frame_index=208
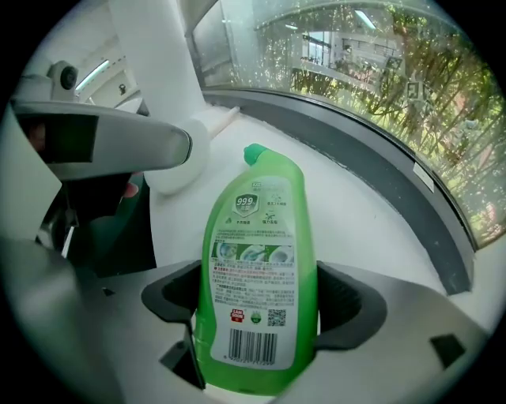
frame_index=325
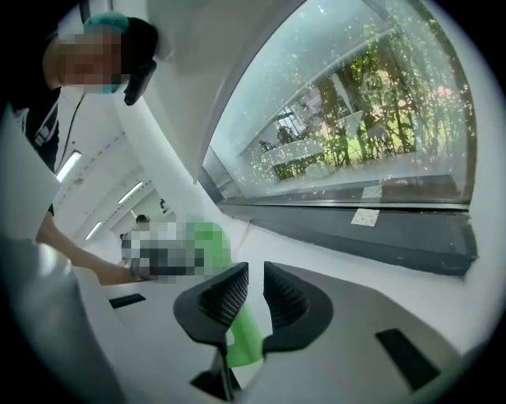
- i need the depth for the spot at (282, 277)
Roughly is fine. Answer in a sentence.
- The estimated depth of the spot at (282, 277) from the camera is 3 inches.
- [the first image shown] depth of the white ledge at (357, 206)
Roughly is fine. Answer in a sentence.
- The estimated depth of the white ledge at (357, 206) from the camera is 5 inches.
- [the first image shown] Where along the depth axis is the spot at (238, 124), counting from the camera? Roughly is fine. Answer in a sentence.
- The spot at (238, 124) sits 10 inches from the camera.
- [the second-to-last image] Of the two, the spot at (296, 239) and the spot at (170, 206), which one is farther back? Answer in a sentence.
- Of the spot at (296, 239) and the spot at (170, 206), the one with the larger depth is the spot at (170, 206).
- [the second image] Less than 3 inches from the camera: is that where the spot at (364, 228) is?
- No.
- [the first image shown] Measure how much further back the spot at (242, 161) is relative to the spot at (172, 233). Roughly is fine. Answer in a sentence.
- The range offset of the spot at (242, 161) beyond the spot at (172, 233) is 2 inches.
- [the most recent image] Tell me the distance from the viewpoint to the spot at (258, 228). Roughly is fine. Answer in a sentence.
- The photo places the spot at (258, 228) at a depth of 18 inches.
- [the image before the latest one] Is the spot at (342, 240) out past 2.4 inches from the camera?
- Yes.
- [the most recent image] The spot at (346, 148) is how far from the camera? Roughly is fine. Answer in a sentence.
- The distance between the lens and the spot at (346, 148) is 7 inches.
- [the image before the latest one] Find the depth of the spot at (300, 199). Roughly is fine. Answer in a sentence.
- Looking through the camera, the spot at (300, 199) is about 3 inches away.
